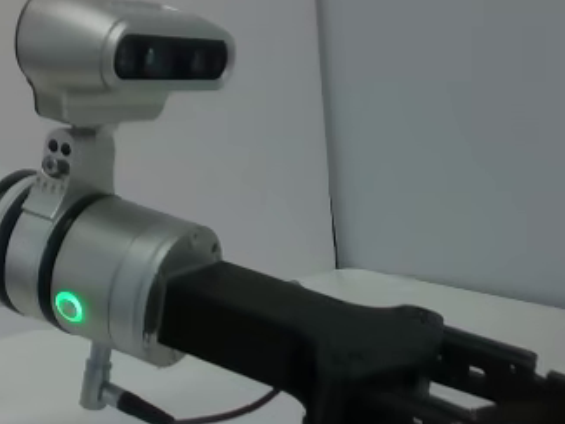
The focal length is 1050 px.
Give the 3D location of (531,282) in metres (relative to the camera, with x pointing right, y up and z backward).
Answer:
(0.187, -0.053, -0.796)

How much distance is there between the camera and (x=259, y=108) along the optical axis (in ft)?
3.08

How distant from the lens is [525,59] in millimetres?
764

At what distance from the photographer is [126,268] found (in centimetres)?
39.6

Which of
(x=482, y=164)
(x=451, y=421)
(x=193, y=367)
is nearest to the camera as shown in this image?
(x=451, y=421)

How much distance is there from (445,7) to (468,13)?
2.5cm

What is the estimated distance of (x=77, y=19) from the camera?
38.4 centimetres

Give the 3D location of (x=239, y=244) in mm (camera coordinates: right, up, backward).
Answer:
(-39, -29, -943)

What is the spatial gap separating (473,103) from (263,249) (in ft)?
0.81

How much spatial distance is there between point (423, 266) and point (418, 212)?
1.85 inches

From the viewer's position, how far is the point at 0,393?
26.94 inches

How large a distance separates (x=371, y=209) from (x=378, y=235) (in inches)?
0.96

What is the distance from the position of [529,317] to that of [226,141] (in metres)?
0.31

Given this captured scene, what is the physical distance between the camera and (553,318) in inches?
29.51

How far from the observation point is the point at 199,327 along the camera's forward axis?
1.271ft

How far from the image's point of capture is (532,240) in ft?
2.58

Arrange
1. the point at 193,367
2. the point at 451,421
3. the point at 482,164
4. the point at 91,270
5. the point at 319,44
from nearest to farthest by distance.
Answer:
the point at 451,421, the point at 91,270, the point at 193,367, the point at 482,164, the point at 319,44

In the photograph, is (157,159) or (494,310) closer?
(494,310)

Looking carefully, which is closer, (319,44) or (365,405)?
(365,405)

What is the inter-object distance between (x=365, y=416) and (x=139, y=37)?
159 mm

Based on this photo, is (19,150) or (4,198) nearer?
(4,198)

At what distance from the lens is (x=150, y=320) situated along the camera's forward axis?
1.292 ft

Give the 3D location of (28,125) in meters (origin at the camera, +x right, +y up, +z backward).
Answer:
(-0.199, 0.067, -0.828)
